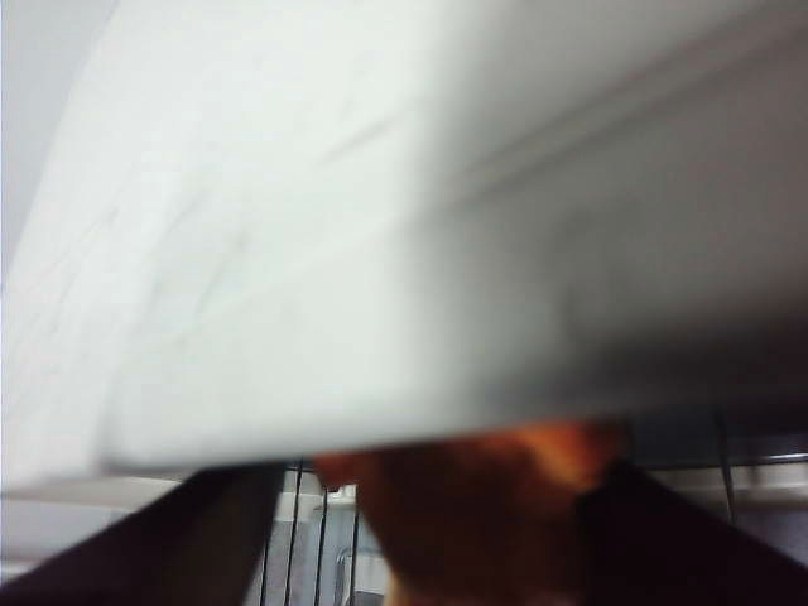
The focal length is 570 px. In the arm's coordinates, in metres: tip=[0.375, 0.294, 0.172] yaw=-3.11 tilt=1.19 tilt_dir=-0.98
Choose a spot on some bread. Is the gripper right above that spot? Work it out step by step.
Bread: pixel (486, 506)
Going straight down, the gripper lands at: (418, 438)
Gap right in the picture: about 0.024 m
Gap up in the picture: about -0.019 m
Picture right, in the arm's axes = (cos(yaw), sin(yaw)) = (cos(-3.11), sin(-3.11)) = (-1.000, -0.032)
Picture up, in the arm's axes = (-sin(yaw), cos(yaw)) = (0.032, -1.000)
Move = gap right * picture right + gap up * picture up = 0.024 * (-1.000, -0.032) + (-0.019) * (0.032, -1.000) = (-0.025, 0.018) m
Target = tip + move = (0.375, 0.294) + (-0.025, 0.018) = (0.350, 0.312) m
Distance to move = sqrt((-0.025)^2 + 0.018^2) = 0.031 m
Lined up (within 0.02 m)? 0.031 >= 0.02, so no
